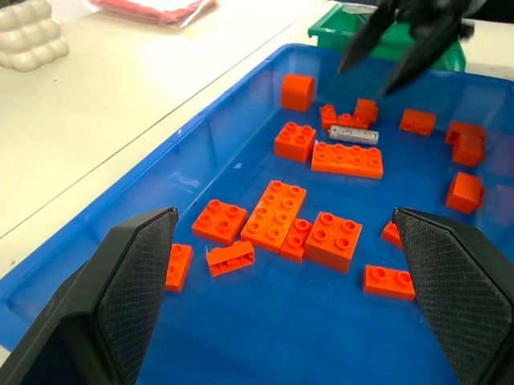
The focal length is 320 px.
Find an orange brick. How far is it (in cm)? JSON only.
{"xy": [332, 240], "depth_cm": 20.4}
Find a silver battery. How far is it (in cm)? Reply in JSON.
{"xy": [338, 132], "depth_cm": 29.6}
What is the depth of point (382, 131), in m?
0.316
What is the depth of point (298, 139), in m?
0.274
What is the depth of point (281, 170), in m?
0.277
